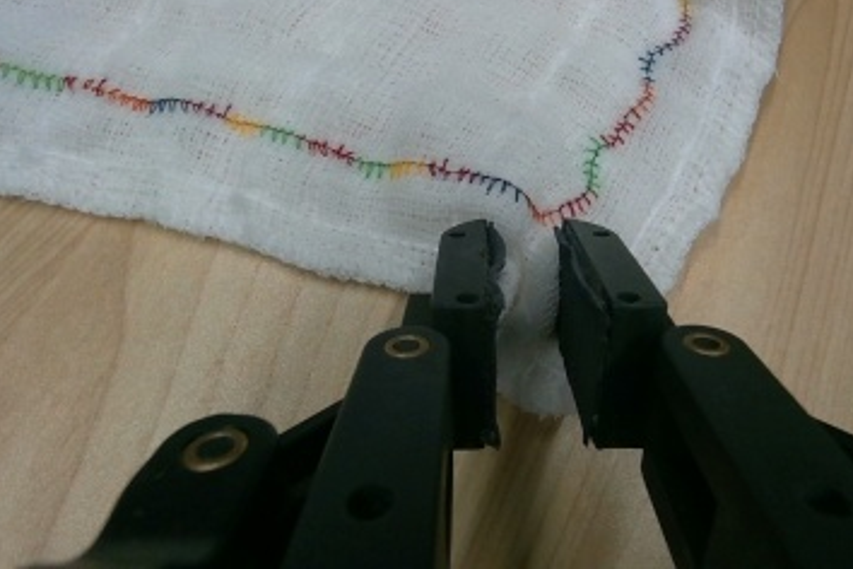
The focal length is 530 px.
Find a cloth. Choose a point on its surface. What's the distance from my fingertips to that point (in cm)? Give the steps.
Where the fingertips would meet: at (512, 257), depth ~ 10.8 cm
Cloth: at (314, 124), depth ~ 11.9 cm
Forward = object depth - fingertip depth = 11.9 - 10.8 = 1.1 cm
Right of the fingertips ~ -4.4 cm
Down from the fingertips ~ -3.1 cm
Total distance = sqrt(forward**2 + right**2 + down**2) = sqrt(1.1**2 + (-4.4)**2 + (-3.1)**2) = 5.5 cm
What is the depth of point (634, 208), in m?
0.111
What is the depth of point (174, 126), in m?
0.123
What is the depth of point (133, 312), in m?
0.109
